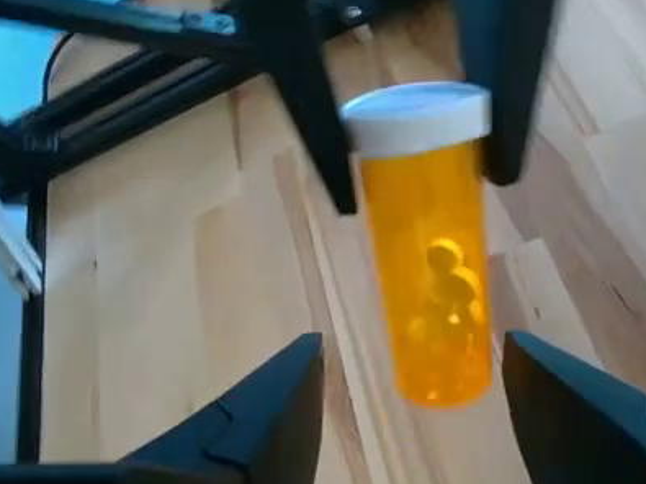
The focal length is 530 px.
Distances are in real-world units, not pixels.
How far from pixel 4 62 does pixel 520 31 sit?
1.929ft

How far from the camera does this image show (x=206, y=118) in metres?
0.435

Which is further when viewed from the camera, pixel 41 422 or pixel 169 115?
pixel 169 115

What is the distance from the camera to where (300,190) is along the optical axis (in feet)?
1.209

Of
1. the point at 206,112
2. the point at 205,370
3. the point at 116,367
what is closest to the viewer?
the point at 205,370

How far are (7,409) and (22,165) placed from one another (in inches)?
7.72

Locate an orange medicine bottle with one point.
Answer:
(435, 278)

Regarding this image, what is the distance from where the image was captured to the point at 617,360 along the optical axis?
245 mm

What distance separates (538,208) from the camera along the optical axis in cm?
29.2

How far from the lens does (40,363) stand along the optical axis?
1.322 feet

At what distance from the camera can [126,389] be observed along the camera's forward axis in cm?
36.2

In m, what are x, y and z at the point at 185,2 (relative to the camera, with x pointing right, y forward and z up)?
(-0.123, 0.502, 0.217)

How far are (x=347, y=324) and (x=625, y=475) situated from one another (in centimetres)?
25.5

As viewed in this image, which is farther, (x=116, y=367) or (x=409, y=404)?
(x=116, y=367)

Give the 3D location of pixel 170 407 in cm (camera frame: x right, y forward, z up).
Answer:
(-9.5, 34.1, -10.5)

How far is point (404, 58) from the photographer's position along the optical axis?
376mm

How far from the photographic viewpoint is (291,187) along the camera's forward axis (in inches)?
14.65

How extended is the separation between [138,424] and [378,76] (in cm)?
28.5
